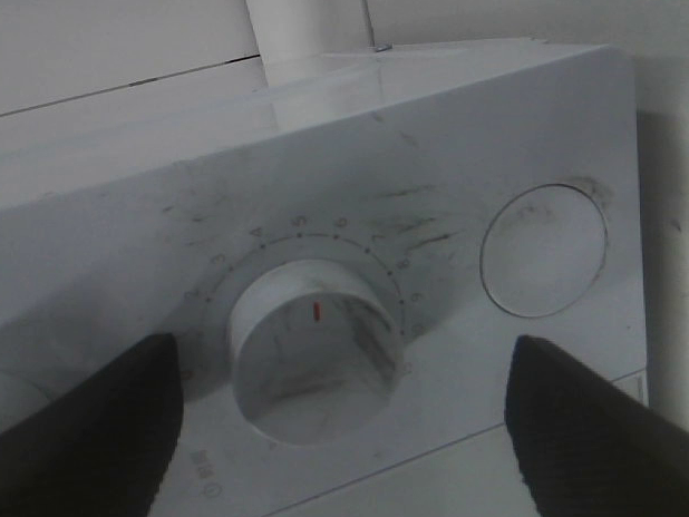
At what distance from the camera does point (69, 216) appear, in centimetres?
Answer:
Looks like 11.0 centimetres.
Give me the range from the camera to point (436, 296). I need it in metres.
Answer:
0.138 metres.
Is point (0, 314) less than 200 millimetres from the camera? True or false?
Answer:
True.
